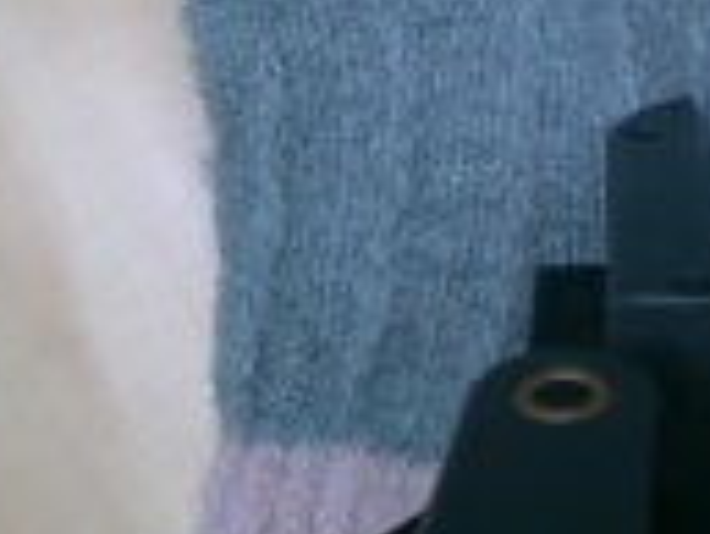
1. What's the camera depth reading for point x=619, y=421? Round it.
7 centimeters
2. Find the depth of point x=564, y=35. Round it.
13 centimeters
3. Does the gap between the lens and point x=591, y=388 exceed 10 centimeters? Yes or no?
No
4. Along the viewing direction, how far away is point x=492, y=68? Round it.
13 centimeters
